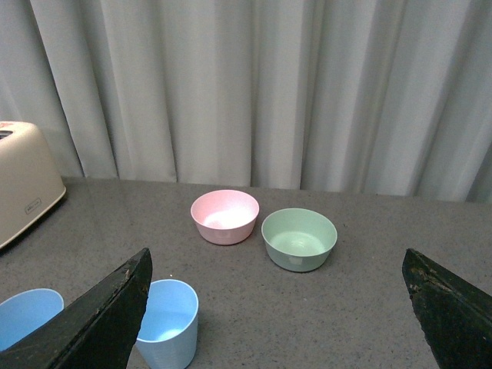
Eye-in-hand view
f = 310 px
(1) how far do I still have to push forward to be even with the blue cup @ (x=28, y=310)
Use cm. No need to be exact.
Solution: The blue cup @ (x=28, y=310) is 14 cm ahead.
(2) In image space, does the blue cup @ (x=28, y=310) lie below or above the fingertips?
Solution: The blue cup @ (x=28, y=310) appears below the fingertips in the photo.
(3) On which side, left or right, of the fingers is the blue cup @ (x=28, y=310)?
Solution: The answer is left.
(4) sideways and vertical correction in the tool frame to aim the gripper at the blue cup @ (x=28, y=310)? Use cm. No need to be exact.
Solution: You'd move 25 cm to the left and 21 cm down.
